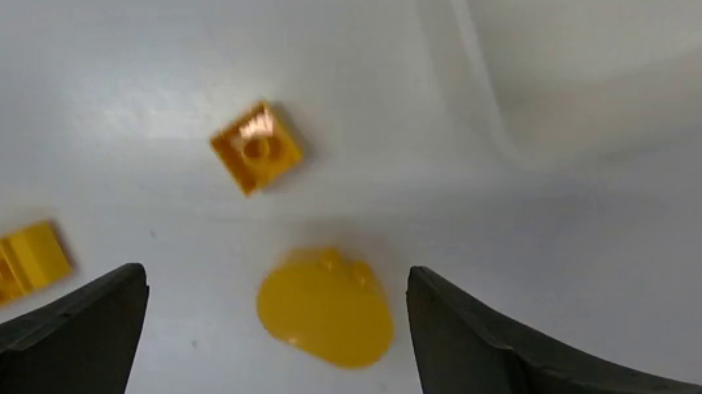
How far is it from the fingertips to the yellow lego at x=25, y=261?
16cm
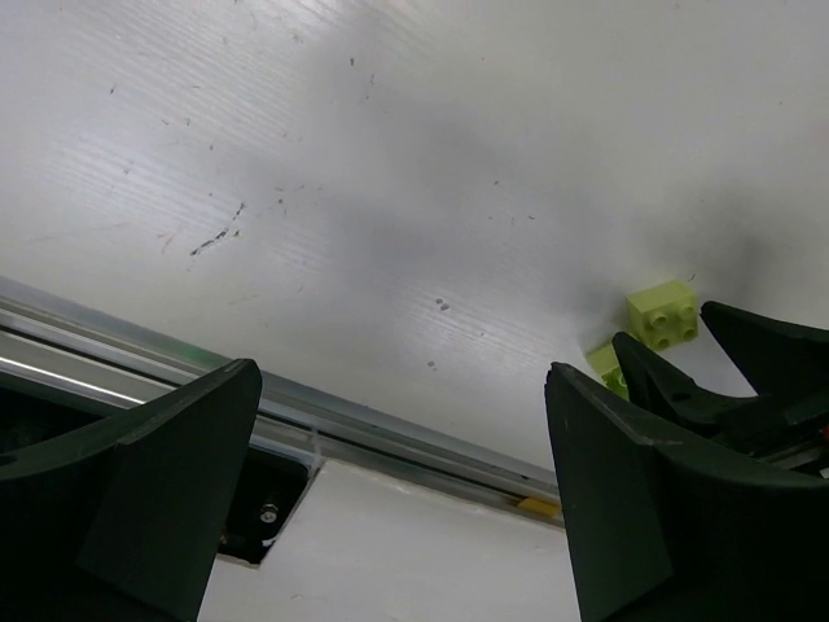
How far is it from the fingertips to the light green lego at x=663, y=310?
20cm
